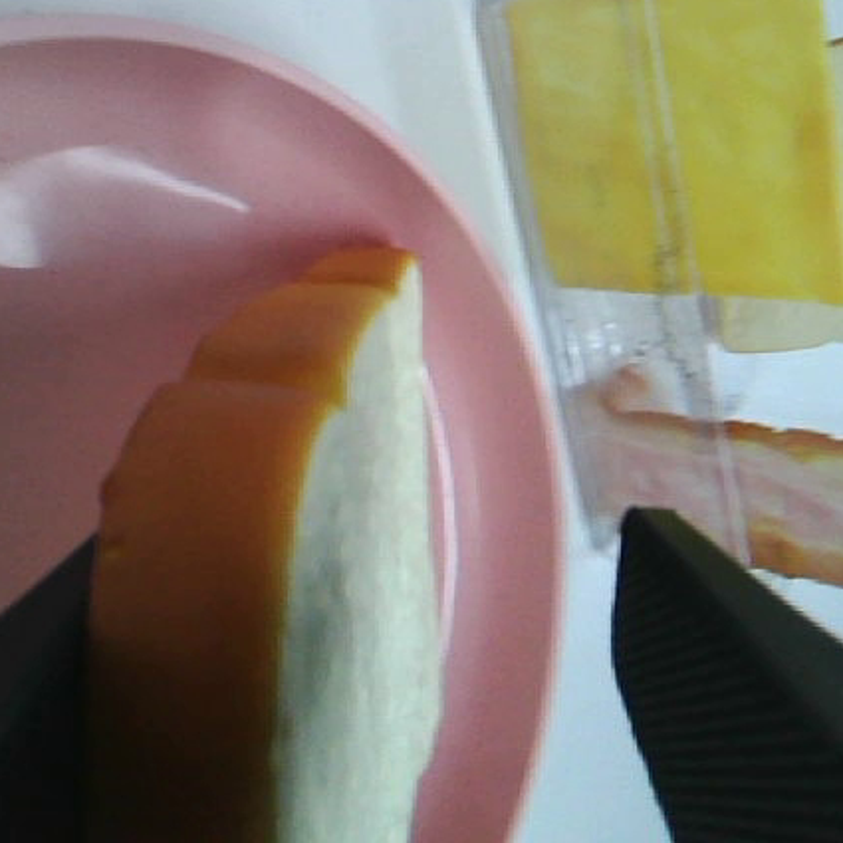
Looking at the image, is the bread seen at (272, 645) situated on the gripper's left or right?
left
